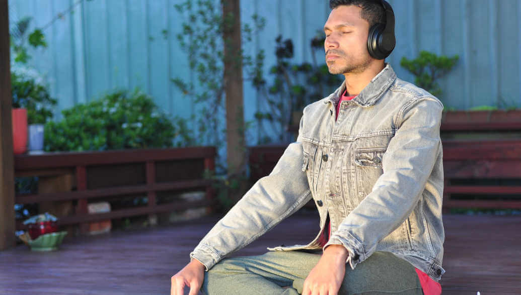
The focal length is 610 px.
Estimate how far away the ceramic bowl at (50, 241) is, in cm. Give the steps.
Opposite edges: (28, 242), (66, 235)
Actual span ≈ 27.1 cm
Span in pixels = √((66 − 28)² + (242 − 235)²) = 39 px
Distance from the camera = focal length × actual span / span in pixels = 610 × 27.1 / 39 = 423.9 cm
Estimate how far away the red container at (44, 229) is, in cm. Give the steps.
Opposite edges: (28, 232), (56, 224)
Actual span ≈ 20.9 cm
Span in pixels = √((56 − 28)² + (232 − 224)²) = 29 px
Distance from the camera = focal length × actual span / span in pixels = 610 × 20.9 / 29 = 439.6 cm
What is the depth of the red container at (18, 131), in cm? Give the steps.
Opposite edges: (19, 108), (20, 153)
Actual span ≈ 35.8 cm
Span in pixels = √((20 − 19)² + (153 − 108)²) = 45 px
Distance from the camera = focal length × actual span / span in pixels = 610 × 35.8 / 45 = 485.3 cm
